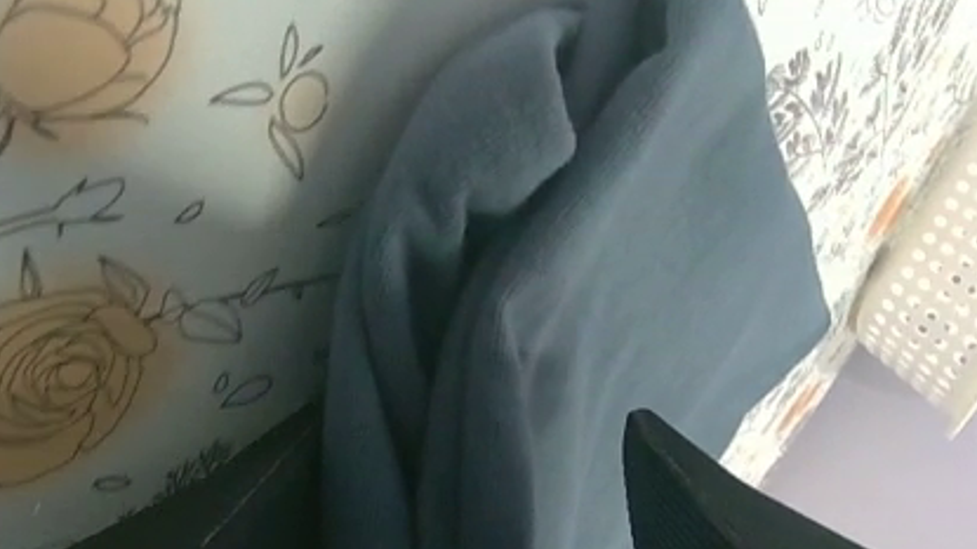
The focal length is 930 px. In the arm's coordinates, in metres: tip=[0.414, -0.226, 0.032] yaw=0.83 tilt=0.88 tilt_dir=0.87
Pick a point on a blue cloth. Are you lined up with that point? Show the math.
Blue cloth: at (582, 243)
Spot straight below the gripper: (386, 366)
Error right in the image: about 0.021 m
Error up in the image: about 0.029 m
Image right, in the arm's axes = (cos(yaw), sin(yaw)) = (cos(0.83), sin(0.83)) = (0.675, 0.738)
Image up, in the arm's axes = (-sin(yaw), cos(yaw)) = (-0.738, 0.675)
Move = error right * image right + error up * image up = 0.021 * (0.675, 0.738) + 0.029 * (-0.738, 0.675) = (-0.007, 0.035) m
Goal = tip + move = (0.414, -0.226) + (-0.007, 0.035) = (0.407, -0.191) m
Length of the move = sqrt((-0.007)^2 + 0.035^2) = 0.036 m
Lined up (within 0.02 m)? 0.036 >= 0.02, so no
